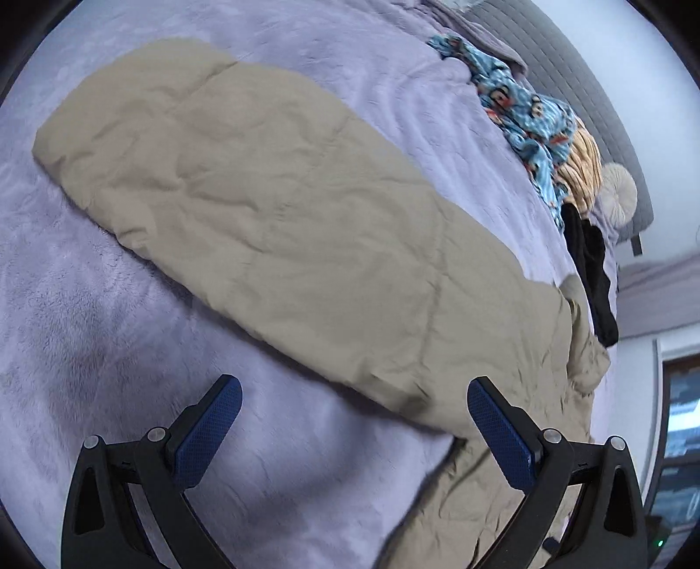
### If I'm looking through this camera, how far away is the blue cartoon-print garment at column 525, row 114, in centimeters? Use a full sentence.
The blue cartoon-print garment at column 525, row 114 sits 38.8 cm from the camera.

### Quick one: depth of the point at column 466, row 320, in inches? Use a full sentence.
The point at column 466, row 320 is at a depth of 6.2 in.

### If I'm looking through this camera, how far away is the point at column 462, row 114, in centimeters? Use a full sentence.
Measured from the camera, the point at column 462, row 114 is 34.0 cm away.

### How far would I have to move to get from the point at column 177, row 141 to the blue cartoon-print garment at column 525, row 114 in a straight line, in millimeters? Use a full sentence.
The estimated distance from the blue cartoon-print garment at column 525, row 114 to the point at column 177, row 141 is 599 mm.

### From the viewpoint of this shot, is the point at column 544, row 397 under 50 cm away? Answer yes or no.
Yes

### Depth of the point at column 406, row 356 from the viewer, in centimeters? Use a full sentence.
Along the camera's viewing axis, the point at column 406, row 356 is 13.2 cm out.

